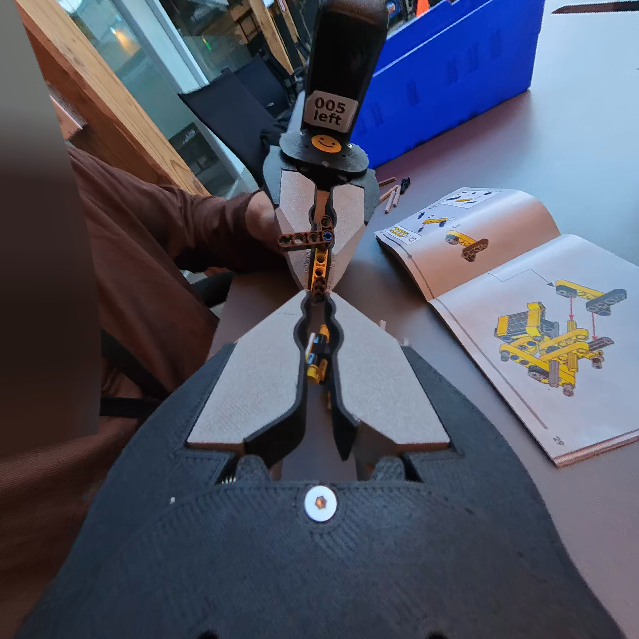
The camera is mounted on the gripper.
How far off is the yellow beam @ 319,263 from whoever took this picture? 158 mm
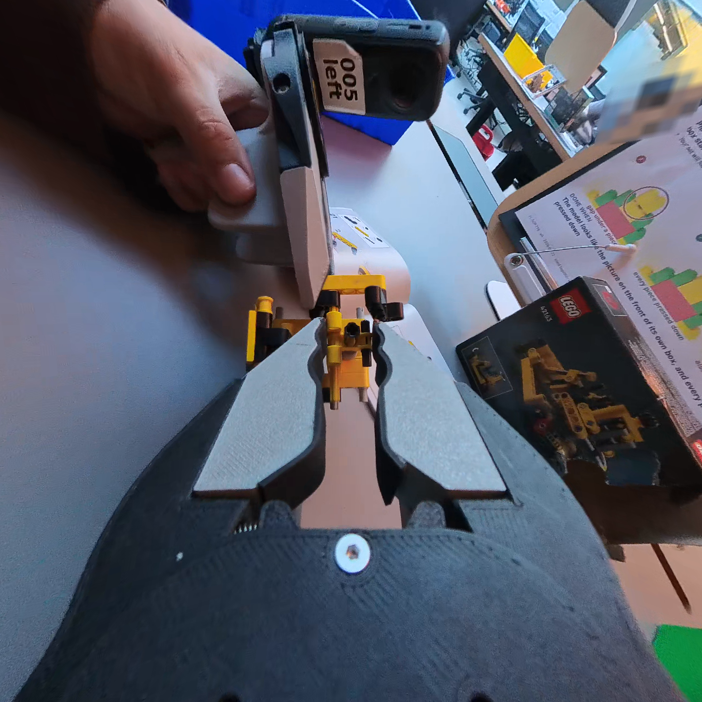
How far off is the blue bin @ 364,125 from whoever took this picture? 387 mm
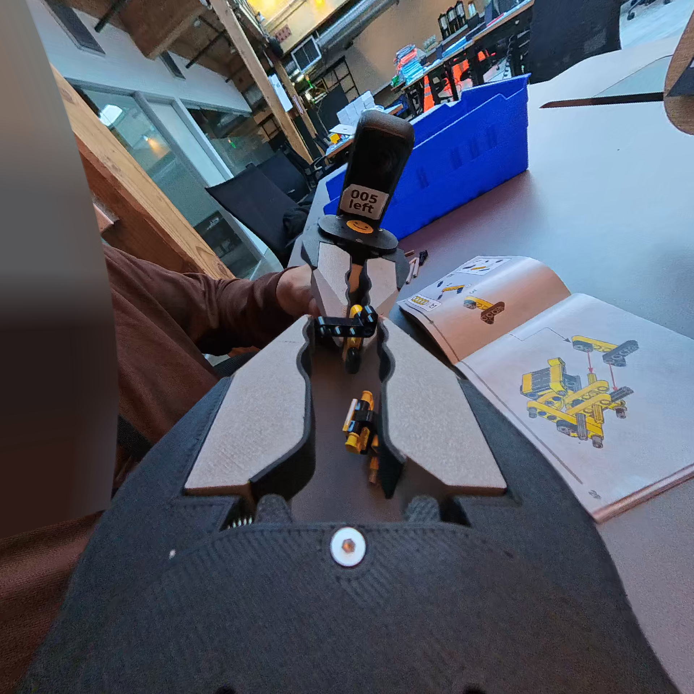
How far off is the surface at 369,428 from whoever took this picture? 185 mm
